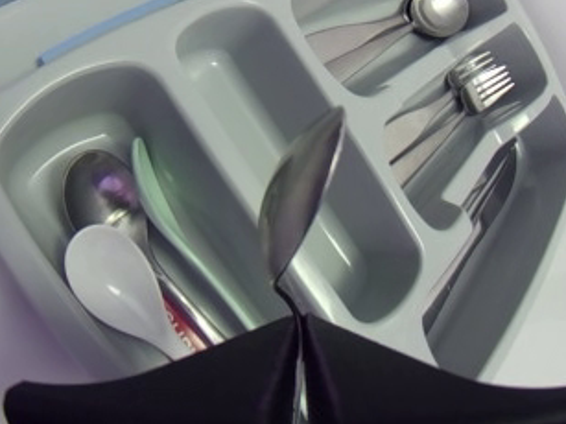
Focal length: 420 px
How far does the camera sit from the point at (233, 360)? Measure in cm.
6.7 cm.

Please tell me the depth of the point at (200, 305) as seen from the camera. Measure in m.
0.149 m.

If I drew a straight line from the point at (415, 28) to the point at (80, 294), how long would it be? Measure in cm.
26.6 cm.

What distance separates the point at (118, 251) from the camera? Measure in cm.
13.4 cm.

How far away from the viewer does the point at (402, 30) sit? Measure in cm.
25.9 cm.

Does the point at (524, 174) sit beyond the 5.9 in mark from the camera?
Yep.

